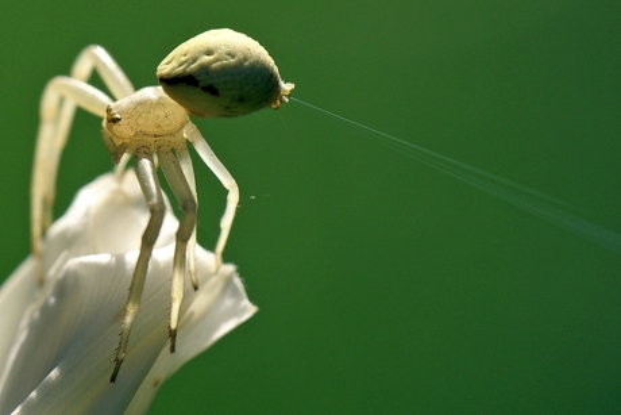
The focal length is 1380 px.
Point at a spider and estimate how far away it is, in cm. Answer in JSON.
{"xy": [158, 134], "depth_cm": 6.3}
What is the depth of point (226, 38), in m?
0.056
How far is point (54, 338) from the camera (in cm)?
5.0
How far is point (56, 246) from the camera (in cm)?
5.4
